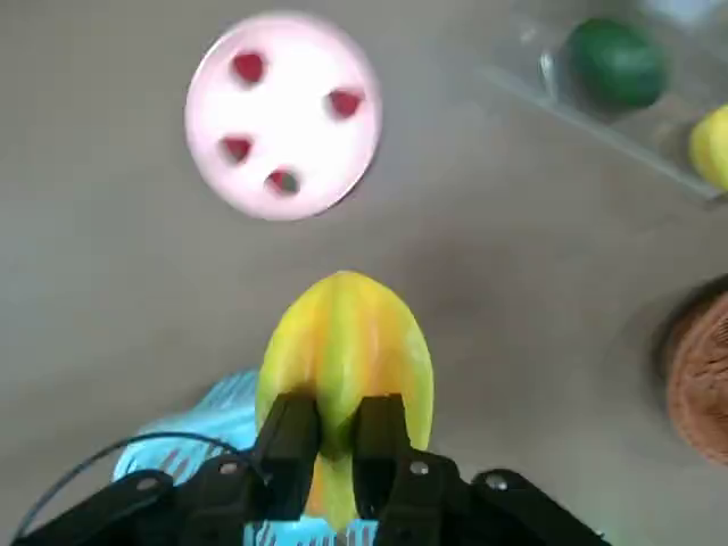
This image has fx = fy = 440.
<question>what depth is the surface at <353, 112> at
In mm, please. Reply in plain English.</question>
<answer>Close to 459 millimetres.</answer>
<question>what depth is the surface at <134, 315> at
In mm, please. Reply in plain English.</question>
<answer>Close to 546 millimetres.</answer>
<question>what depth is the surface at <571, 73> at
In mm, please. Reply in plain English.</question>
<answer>Close to 458 millimetres.</answer>
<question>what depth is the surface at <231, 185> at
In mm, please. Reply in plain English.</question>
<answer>Close to 482 millimetres.</answer>
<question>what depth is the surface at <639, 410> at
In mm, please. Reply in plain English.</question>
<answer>Close to 563 millimetres.</answer>
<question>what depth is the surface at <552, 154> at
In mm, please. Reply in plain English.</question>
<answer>Close to 481 millimetres.</answer>
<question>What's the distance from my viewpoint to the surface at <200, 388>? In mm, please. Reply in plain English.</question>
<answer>It's 571 millimetres away.</answer>
